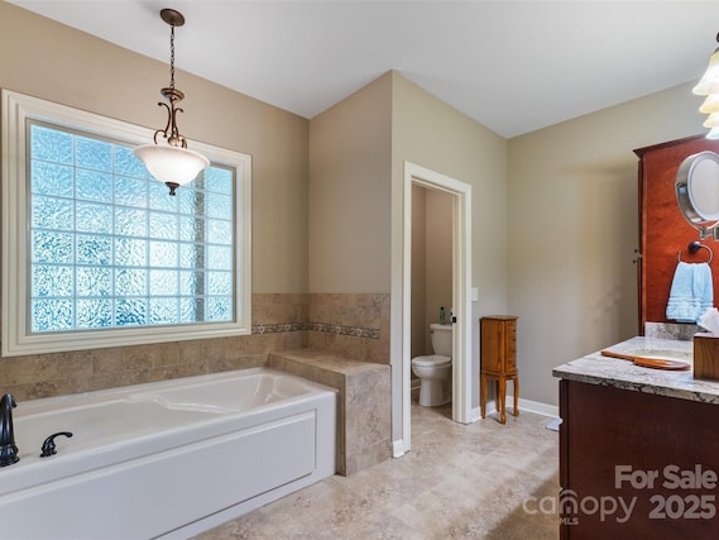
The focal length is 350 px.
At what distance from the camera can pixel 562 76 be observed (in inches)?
105

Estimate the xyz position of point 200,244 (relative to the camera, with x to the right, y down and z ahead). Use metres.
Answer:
(-1.23, -0.19, 2.66)

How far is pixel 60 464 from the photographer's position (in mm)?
1363

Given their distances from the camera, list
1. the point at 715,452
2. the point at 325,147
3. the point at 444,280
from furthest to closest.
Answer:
the point at 444,280
the point at 325,147
the point at 715,452

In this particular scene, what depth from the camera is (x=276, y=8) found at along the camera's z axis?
1931mm

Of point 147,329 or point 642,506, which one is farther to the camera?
point 147,329

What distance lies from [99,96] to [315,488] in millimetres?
2759

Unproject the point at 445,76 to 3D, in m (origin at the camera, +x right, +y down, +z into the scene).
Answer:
(0.62, -1.42, 2.64)

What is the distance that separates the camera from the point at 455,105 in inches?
122

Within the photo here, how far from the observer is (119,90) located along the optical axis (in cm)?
221

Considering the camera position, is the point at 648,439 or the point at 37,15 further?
the point at 37,15

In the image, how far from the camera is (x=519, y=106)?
3.10 metres

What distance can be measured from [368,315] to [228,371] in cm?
117

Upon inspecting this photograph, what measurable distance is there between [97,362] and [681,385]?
9.21 ft

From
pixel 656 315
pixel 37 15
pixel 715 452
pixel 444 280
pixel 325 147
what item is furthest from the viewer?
pixel 444 280

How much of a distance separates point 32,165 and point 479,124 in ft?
11.4

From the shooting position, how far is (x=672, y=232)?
7.68ft

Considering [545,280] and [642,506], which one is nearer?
[642,506]

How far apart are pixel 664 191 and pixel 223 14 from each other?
2.91 metres

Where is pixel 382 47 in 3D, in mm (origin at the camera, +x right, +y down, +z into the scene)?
(140, -1431, 2288)

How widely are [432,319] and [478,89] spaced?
2.54m

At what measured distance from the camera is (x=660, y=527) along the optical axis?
1223 mm

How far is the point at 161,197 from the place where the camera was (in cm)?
247
